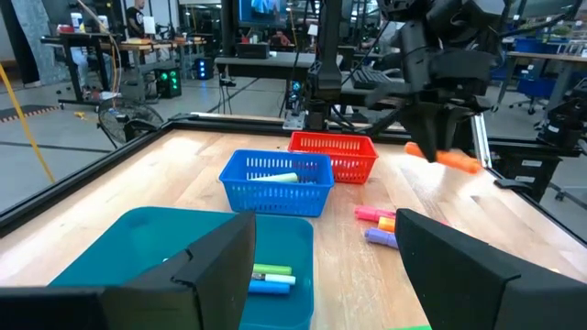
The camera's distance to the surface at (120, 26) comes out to 342 cm.
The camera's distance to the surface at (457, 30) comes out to 38 cm.
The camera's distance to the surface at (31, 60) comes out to 353 cm.
